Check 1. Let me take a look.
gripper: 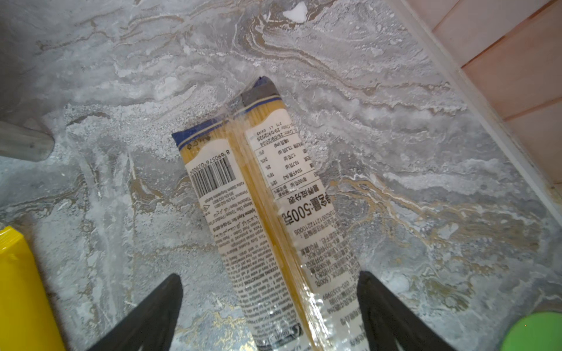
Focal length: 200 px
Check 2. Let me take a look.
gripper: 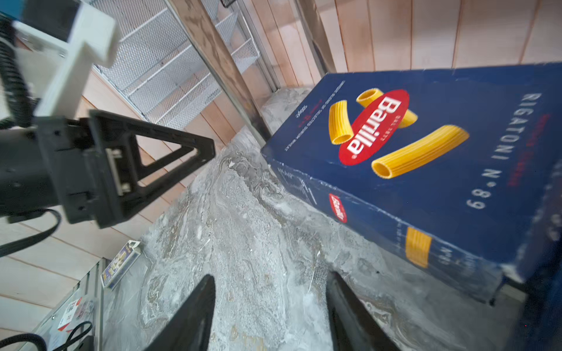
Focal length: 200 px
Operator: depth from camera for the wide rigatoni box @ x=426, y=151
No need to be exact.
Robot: about 135 mm
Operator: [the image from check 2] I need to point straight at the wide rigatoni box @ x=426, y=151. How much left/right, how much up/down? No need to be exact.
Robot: 111 mm to the right, 39 mm up
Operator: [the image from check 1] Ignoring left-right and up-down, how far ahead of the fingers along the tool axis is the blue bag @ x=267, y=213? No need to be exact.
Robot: about 45 mm
